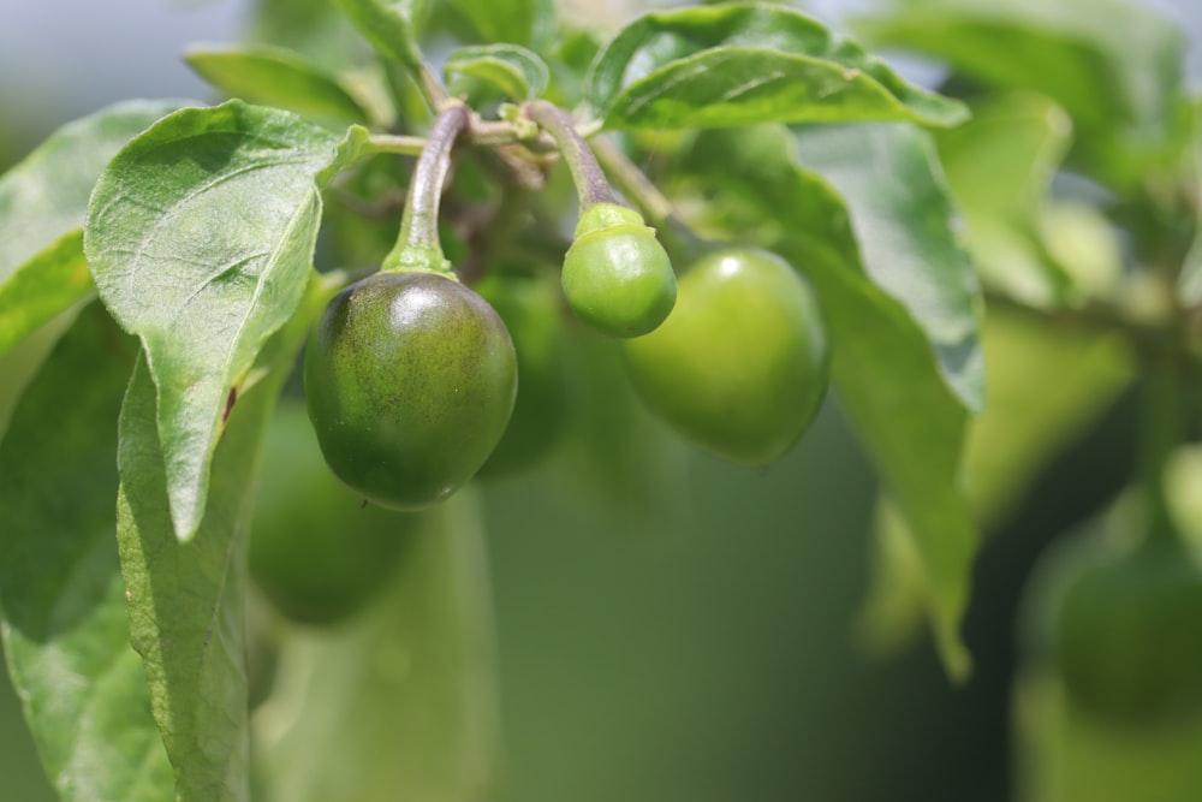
Quick check: width of the stem at (427, 197) (centimeters)? Tell me briefly.
=> That'd be about 0.3 cm.
the green fruit at (410, 385) how wide
In centimeters, please. Tell me briefly.
=> My estimate is 2.0 cm.
Which lies at a shorter distance from the camera: the stem at (427, 197) or the green leaf at (876, 319)? Tell me briefly.
=> That's the stem.
From this vantage point, how far off is the green fruit at (410, 385) (centimeters)? Tell me briefly.
=> Looks like 18.3 cm.
Measure the stem at (427, 197) for me, longest side. In centimeters, please. Tell me briefly.
=> That's around 1.5 cm.
